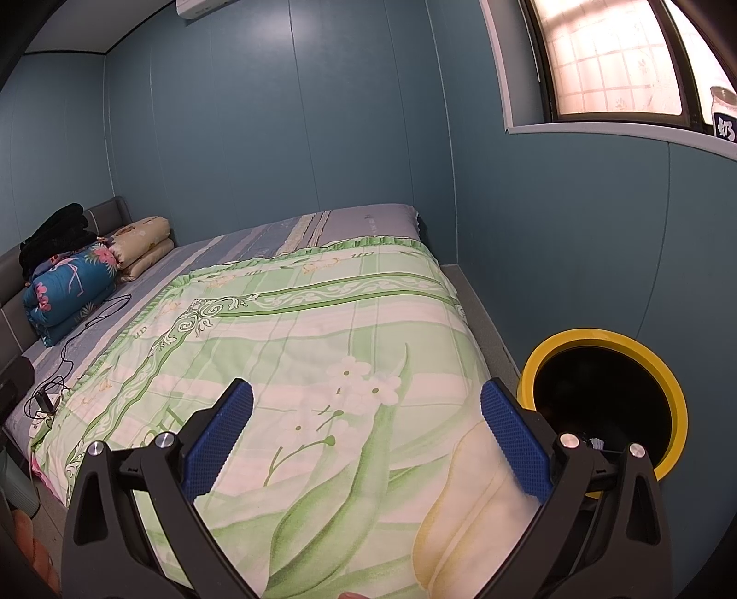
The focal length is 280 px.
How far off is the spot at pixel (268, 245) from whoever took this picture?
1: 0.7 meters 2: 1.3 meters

2

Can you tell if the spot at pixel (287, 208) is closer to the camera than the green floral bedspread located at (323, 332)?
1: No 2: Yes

1

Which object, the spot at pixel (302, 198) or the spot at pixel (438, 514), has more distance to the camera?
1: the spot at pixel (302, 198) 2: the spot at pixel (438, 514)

1

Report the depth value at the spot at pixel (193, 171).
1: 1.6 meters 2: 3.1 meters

1

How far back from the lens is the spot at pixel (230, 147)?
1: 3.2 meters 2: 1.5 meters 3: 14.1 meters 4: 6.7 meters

2

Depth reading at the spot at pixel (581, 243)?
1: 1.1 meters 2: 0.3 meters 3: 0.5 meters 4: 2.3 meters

3

